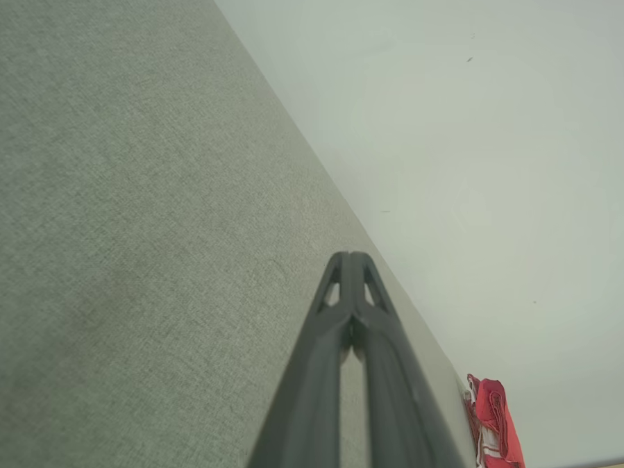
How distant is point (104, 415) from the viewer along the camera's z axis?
0.14 m

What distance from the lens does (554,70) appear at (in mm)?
515

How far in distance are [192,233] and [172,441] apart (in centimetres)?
11.3

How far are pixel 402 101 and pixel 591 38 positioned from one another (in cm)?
30.0

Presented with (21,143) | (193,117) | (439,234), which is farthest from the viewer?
(439,234)

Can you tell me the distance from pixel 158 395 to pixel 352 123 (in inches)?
21.52

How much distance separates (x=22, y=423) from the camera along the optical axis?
11.8 centimetres

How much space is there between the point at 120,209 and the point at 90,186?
0.02 m

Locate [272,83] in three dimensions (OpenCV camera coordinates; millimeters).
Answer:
(-67, -260, 597)

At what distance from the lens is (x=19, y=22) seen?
0.572 ft

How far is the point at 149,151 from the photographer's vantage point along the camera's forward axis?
0.21 m

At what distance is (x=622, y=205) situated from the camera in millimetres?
595

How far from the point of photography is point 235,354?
20.0 cm

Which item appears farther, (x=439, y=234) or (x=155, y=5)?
(x=439, y=234)

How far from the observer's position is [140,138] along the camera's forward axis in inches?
8.18

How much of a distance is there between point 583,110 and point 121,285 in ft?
2.31

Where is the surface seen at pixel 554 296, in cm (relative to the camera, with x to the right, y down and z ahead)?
(56.2, 14.4, 72.1)

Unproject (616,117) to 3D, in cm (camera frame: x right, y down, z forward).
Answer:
(51.6, -20.0, 52.6)

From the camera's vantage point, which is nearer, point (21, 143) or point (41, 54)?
point (21, 143)

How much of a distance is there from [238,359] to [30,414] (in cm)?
9.9

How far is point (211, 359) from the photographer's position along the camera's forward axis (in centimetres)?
18.6

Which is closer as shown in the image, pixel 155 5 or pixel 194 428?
pixel 194 428

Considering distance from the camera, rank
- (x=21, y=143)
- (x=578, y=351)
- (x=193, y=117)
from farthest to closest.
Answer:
(x=578, y=351) → (x=193, y=117) → (x=21, y=143)
